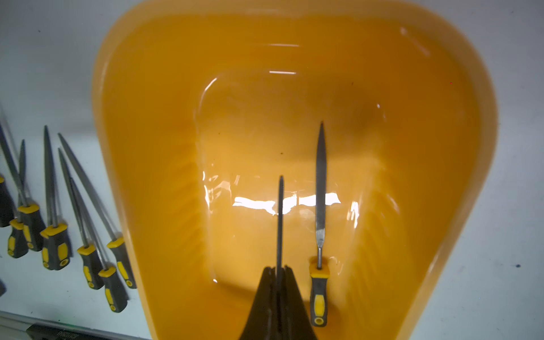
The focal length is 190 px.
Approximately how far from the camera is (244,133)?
0.15 meters

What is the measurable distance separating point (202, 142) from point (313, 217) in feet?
0.35

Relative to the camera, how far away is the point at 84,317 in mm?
302

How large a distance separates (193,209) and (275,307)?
0.390 ft

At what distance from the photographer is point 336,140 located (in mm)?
135

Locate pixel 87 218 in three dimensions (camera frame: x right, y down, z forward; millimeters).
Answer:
(-214, 53, 220)

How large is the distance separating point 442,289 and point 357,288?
0.07 m

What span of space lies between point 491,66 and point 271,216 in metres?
0.16

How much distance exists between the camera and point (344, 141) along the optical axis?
0.13 m

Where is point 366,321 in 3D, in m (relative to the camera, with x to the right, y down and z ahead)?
(0.071, 0.108, 0.145)

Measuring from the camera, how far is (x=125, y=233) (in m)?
0.12

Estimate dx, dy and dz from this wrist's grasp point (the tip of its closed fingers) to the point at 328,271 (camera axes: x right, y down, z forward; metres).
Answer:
(0.048, 0.033, 0.073)

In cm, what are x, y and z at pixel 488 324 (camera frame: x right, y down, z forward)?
(18.8, 12.6, 16.5)

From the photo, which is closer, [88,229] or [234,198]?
[234,198]

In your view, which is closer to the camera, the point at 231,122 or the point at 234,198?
the point at 231,122

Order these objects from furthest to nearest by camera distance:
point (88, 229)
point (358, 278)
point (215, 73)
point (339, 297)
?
point (88, 229), point (339, 297), point (358, 278), point (215, 73)

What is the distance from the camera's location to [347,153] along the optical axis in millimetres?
137

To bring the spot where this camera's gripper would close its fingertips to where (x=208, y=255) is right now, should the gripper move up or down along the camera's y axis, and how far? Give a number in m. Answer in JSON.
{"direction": "down", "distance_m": 0.030}

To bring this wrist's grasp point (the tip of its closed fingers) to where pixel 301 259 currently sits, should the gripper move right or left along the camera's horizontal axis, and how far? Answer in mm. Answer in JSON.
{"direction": "right", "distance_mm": 25}

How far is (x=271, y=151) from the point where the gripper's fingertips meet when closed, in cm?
8.2

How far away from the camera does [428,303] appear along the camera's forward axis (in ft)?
0.55

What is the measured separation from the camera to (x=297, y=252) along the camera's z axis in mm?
174

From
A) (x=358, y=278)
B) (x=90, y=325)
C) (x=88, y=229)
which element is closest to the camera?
(x=358, y=278)

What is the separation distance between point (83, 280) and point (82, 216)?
0.12 m

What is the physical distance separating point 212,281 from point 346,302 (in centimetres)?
13.4

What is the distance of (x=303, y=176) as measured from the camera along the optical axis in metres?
0.15
